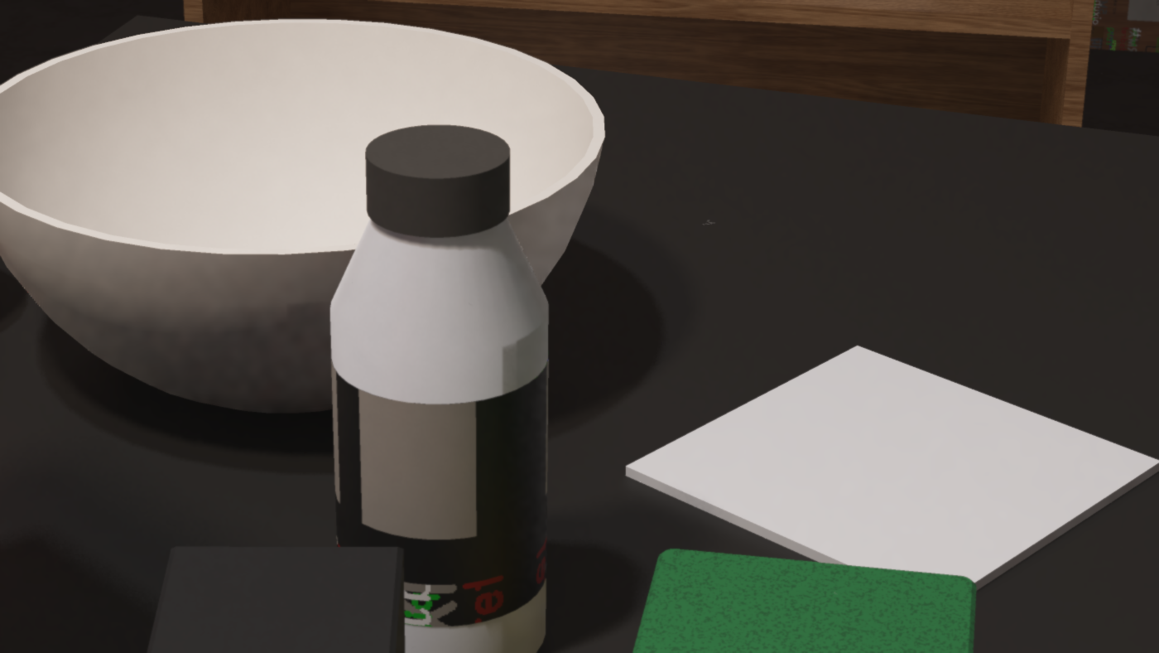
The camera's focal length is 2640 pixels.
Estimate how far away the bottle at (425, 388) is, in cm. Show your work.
True size ≈ 4.5 cm
Endpoints: (332, 388), (547, 388)
Size in pixels = 547 − 332 = 215 px
Distance = focal length × true size / size in pixels = 2640 × 4.5 / 215 = 55.3 cm
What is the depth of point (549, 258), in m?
0.672
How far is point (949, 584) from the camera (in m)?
0.554
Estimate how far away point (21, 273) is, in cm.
66.0
